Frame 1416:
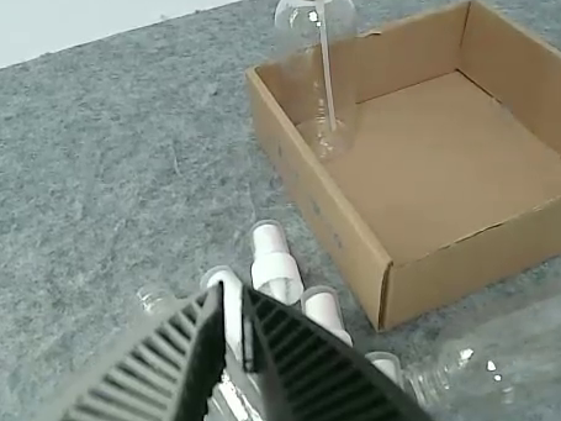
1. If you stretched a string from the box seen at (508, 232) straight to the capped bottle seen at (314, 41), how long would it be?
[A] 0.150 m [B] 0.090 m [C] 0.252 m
[A]
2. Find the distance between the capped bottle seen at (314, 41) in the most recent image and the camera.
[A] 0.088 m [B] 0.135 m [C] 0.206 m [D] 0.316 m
[D]
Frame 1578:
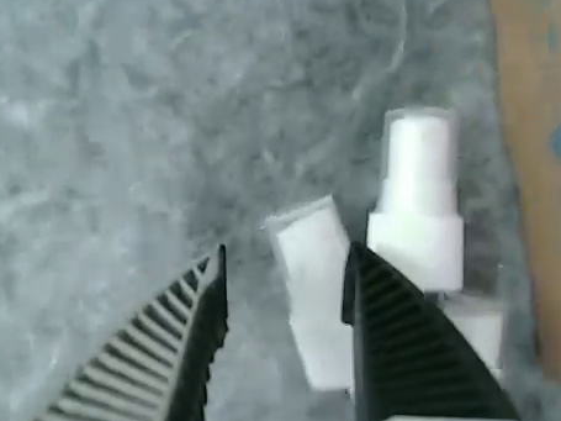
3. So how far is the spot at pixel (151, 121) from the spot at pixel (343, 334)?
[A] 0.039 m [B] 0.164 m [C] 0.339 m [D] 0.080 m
[D]
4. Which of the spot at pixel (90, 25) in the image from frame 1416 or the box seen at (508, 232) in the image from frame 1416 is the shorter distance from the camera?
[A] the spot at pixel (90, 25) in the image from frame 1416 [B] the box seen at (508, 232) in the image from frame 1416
[B]
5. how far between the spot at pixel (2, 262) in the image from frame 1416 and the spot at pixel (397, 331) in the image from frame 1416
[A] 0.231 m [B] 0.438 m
[A]
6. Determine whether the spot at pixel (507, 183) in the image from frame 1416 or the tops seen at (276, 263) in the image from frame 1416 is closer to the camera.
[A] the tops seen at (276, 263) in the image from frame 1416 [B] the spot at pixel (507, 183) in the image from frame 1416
[A]
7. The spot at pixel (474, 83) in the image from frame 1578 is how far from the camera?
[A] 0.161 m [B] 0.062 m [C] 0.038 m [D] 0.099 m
[A]
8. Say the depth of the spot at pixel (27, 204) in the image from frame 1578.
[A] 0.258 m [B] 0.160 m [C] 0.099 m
[B]
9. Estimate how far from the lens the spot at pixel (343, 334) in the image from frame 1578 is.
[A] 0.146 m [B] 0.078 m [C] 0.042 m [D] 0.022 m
[A]
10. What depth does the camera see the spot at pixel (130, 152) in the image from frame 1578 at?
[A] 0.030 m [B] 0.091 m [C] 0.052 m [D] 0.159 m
[D]
